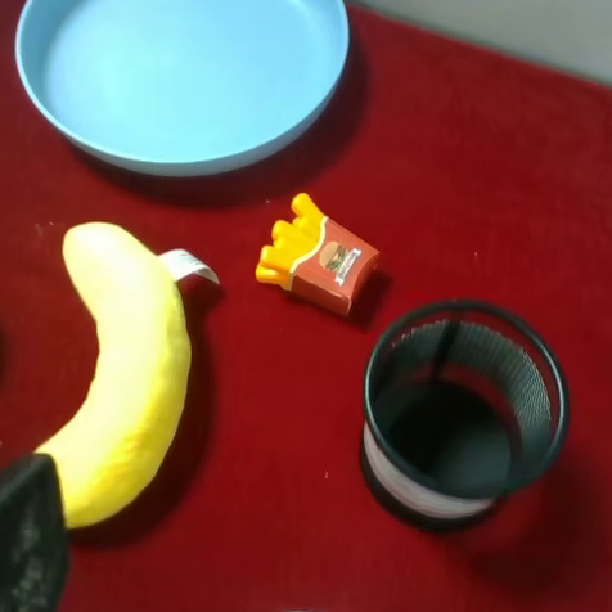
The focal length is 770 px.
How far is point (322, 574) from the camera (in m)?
0.388
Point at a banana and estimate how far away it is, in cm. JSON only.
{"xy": [111, 448], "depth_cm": 36.9}
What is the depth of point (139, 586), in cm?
38.3
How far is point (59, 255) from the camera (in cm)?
46.5
